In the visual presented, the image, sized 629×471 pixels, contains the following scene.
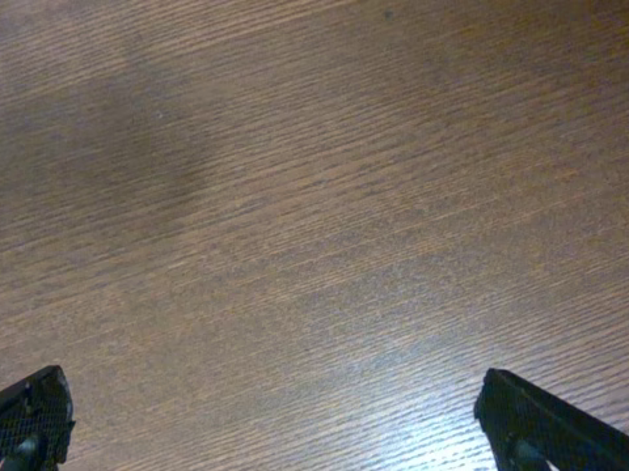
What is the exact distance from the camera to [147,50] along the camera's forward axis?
0.22 m

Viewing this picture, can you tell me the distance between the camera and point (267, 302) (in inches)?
8.46

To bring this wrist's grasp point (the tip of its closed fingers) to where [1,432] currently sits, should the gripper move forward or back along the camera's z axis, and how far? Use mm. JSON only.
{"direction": "back", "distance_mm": 27}

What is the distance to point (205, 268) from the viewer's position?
0.693 ft

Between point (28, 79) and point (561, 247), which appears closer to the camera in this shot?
point (28, 79)

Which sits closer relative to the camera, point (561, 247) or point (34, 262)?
point (34, 262)

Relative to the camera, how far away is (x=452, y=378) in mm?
227

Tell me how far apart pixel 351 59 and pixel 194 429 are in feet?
0.69

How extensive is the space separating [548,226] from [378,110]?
0.367 ft

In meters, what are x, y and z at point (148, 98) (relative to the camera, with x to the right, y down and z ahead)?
(-0.087, -0.072, 0.214)

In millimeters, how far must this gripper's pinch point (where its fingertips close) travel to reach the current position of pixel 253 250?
126

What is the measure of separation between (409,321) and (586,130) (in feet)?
0.48

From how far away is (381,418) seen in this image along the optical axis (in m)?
0.22

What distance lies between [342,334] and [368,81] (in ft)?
0.45

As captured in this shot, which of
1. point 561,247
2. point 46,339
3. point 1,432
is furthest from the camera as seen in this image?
point 561,247

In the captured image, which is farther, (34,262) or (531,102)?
(531,102)

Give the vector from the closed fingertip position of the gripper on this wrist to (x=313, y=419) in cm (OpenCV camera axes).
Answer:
(0.9, 5.8, 11.9)

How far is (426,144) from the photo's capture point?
23.6 cm

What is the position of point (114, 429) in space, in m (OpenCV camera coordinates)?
(-0.097, 0.095, 0.198)

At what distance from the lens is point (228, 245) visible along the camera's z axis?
214 mm

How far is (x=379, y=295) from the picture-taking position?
0.22m

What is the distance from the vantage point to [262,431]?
20.9 cm

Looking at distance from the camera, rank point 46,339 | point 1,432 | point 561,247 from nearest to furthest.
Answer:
point 1,432, point 46,339, point 561,247

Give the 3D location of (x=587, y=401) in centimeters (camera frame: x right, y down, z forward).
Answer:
(14.3, 8.7, 23.7)

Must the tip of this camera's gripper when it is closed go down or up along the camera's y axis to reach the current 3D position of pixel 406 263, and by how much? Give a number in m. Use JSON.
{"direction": "up", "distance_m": 0.020}

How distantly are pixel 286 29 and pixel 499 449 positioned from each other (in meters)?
0.21

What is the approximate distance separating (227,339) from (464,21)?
0.714ft
